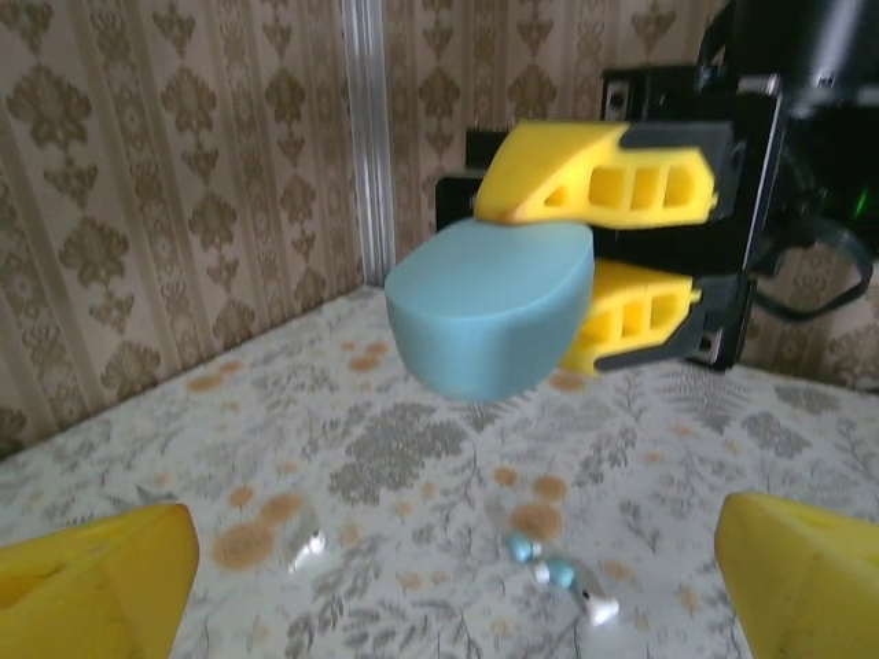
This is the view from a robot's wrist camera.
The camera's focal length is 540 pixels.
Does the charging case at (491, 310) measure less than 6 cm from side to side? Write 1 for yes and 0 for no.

1

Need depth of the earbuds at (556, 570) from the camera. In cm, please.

approximately 35.5 cm

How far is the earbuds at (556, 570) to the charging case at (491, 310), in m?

approximately 0.308 m

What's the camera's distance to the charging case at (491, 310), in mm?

approximately 103 mm

